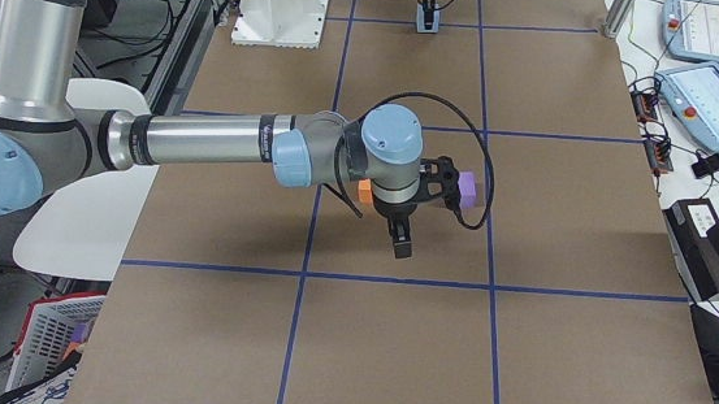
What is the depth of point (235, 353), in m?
0.930
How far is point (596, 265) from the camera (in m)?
1.032
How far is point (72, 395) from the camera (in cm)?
88.8
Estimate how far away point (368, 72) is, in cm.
135.1
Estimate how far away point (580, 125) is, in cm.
125.0
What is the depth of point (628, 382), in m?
0.901
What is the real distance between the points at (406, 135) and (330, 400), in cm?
58.2
